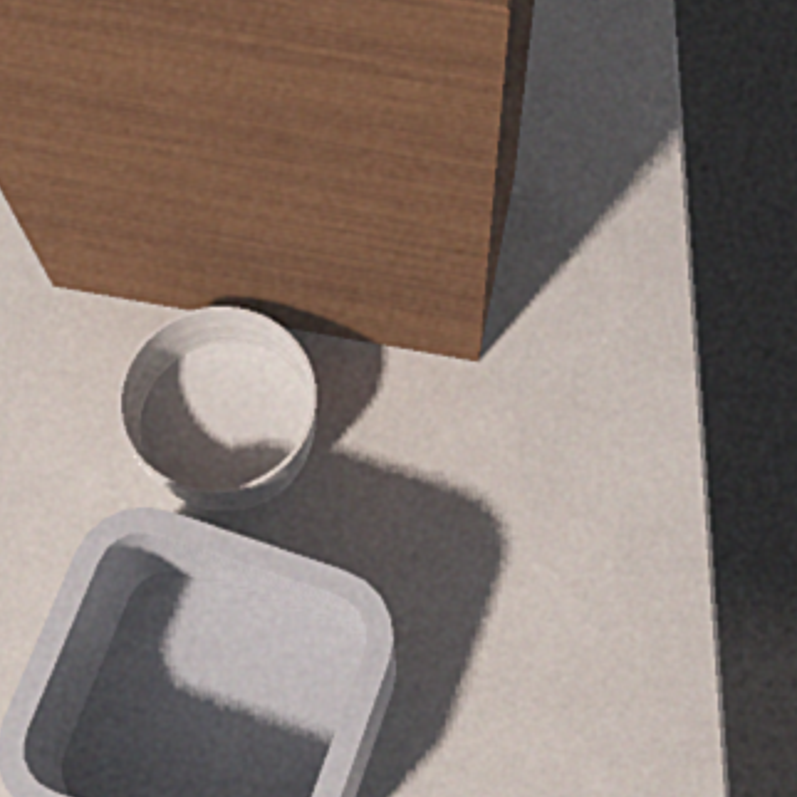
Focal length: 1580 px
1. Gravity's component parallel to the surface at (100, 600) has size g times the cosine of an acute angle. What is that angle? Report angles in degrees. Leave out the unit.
0
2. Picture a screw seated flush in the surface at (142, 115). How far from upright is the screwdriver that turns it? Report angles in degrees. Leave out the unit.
90
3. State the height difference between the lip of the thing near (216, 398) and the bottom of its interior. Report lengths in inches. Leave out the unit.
1.0
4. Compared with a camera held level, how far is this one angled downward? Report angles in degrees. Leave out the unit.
70
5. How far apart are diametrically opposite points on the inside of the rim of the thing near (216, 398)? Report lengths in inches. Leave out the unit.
2.4
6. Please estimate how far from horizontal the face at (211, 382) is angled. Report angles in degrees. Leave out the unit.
0
